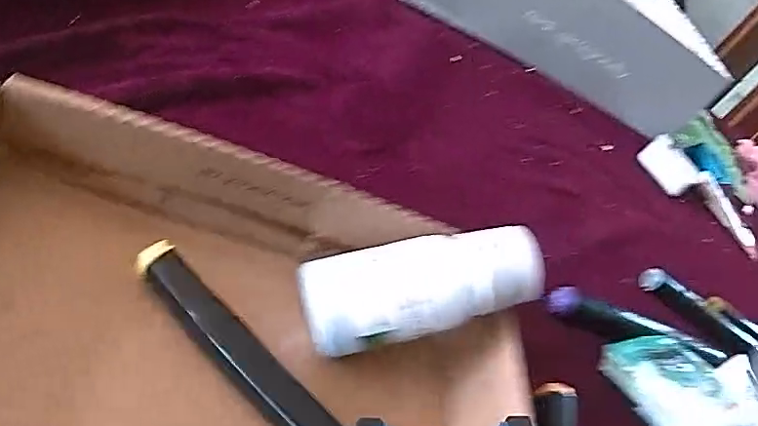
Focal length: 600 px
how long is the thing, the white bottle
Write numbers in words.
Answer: three inches
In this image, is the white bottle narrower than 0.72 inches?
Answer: no
